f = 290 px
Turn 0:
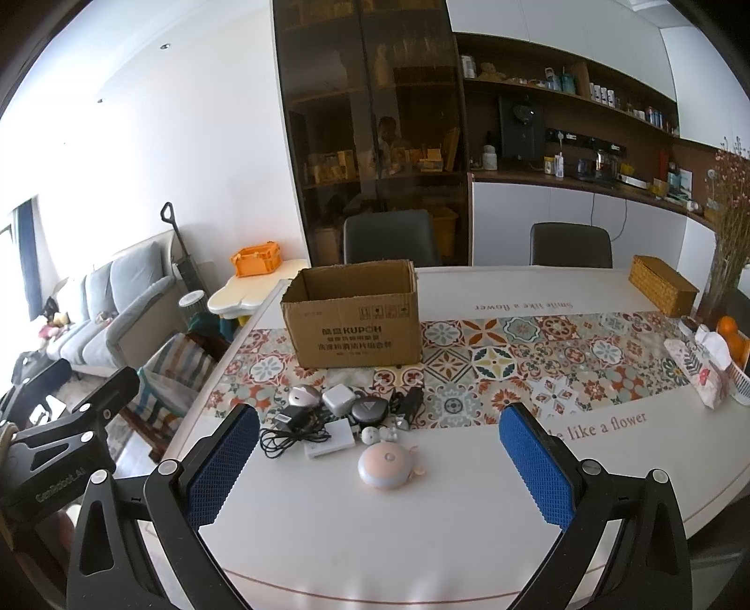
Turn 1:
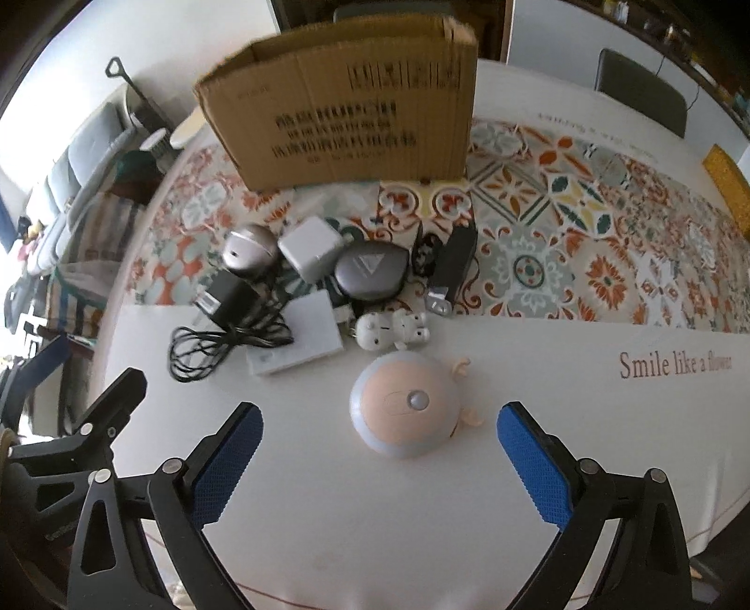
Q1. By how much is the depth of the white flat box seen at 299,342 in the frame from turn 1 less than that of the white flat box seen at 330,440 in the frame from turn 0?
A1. 19.0 cm

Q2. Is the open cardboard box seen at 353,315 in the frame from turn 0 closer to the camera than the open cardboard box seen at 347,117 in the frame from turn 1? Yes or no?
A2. no

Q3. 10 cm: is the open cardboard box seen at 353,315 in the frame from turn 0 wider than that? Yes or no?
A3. yes

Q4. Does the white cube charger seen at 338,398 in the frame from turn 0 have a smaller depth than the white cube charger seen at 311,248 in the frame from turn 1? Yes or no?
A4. no

